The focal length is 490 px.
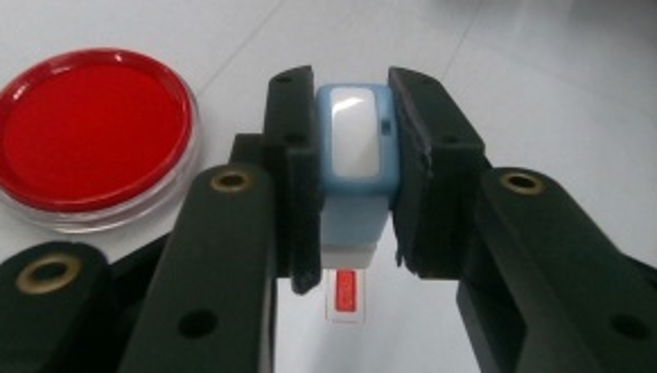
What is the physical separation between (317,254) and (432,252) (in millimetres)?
21

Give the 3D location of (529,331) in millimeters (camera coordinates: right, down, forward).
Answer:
(25, 18, 64)

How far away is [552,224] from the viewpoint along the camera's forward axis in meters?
0.070

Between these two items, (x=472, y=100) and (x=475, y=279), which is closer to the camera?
(x=475, y=279)

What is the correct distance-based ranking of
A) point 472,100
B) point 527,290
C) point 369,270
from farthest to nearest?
point 472,100
point 369,270
point 527,290

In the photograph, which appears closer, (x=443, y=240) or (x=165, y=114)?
(x=443, y=240)

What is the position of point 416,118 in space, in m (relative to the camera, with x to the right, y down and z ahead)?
(0.016, -0.013, 0.091)

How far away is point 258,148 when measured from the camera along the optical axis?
9.3cm

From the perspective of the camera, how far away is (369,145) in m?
0.099

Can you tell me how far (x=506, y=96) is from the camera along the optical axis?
0.234 meters

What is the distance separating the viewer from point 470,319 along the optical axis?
0.084m

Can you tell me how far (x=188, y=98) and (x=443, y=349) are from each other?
0.432 feet

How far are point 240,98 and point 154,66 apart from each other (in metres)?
0.038

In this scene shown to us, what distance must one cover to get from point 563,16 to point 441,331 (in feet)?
0.652

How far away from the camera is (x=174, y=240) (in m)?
0.065

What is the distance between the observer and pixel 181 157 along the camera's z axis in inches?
7.13

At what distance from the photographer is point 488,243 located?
0.076 metres

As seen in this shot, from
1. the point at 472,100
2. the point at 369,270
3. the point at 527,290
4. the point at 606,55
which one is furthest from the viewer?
the point at 606,55

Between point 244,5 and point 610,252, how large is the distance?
222mm

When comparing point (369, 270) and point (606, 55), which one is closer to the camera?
point (369, 270)

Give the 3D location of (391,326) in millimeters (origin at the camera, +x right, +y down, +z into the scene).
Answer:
(21, 47, 171)

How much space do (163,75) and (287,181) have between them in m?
0.135

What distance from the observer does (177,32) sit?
0.230 metres
